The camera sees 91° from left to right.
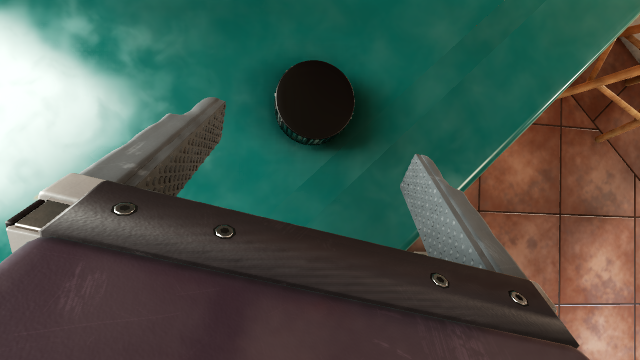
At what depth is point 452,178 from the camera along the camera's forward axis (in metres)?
0.308

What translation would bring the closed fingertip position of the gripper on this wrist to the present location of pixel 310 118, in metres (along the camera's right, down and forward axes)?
(-0.007, -0.030, 0.071)

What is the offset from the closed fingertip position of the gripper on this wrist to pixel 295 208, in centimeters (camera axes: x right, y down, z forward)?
(-2.1, 4.5, 10.0)

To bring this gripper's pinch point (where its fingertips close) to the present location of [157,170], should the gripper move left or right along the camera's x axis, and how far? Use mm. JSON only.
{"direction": "left", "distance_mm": 52}

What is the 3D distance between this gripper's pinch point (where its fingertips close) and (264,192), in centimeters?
11.2

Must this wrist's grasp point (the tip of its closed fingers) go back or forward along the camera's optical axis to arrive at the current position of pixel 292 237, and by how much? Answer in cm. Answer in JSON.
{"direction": "back", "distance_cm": 11.2}

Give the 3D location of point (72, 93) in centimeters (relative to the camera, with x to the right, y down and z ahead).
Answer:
(-20.5, -7.1, 26.1)

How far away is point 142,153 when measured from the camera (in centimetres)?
10.4

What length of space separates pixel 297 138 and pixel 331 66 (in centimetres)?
6.6

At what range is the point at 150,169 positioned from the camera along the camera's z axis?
0.099m

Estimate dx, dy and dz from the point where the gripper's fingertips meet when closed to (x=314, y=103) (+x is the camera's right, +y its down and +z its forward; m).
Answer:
(-0.004, -0.043, 0.072)

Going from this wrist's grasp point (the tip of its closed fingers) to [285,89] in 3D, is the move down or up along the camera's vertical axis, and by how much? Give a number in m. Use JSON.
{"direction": "up", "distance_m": 0.053}

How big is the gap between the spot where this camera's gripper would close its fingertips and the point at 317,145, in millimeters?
106

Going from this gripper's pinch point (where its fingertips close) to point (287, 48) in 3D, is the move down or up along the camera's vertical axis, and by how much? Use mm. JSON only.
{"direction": "up", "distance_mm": 101}

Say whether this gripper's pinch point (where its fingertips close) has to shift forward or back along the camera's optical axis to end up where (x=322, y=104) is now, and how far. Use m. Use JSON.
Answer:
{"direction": "forward", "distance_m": 0.073}

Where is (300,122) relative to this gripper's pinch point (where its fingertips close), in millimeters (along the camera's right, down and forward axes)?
(-15, -27, 70)

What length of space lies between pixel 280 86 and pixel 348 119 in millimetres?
61

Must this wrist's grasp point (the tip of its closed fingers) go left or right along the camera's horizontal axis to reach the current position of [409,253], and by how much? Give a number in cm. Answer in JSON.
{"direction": "right", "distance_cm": 2.3}

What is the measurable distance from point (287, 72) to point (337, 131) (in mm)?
62

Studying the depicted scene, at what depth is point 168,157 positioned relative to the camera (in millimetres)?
109
